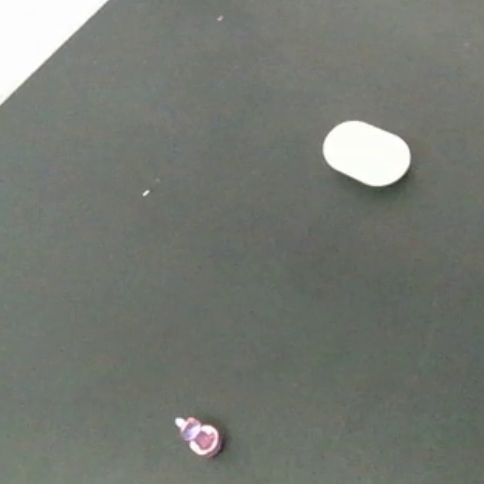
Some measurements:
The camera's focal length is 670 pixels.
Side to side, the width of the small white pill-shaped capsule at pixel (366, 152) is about 0.038 m.
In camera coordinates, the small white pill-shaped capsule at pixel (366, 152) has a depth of 0.453 m.
